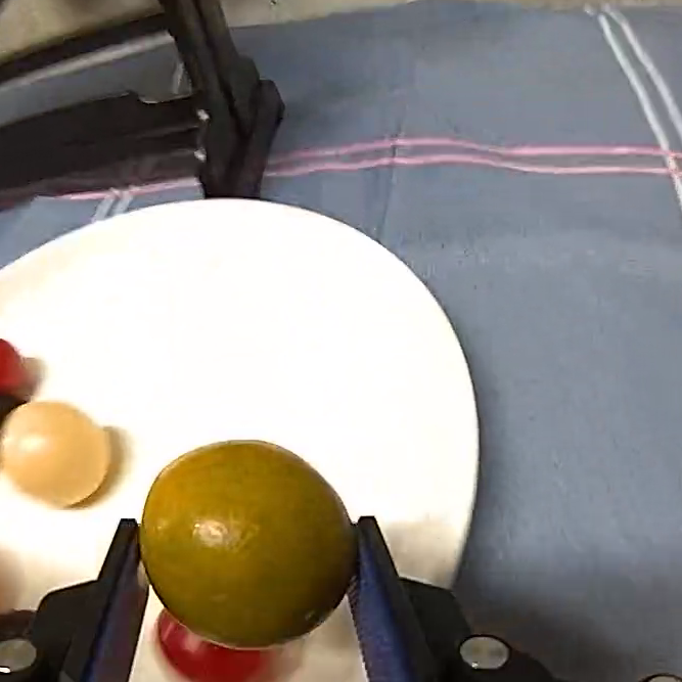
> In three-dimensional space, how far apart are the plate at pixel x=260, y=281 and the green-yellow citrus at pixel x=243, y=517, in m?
0.162 m.
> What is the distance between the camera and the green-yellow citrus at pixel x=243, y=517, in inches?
3.9 in.
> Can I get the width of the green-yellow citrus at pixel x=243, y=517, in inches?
1.4 in.
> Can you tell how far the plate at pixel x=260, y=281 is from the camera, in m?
0.248 m.
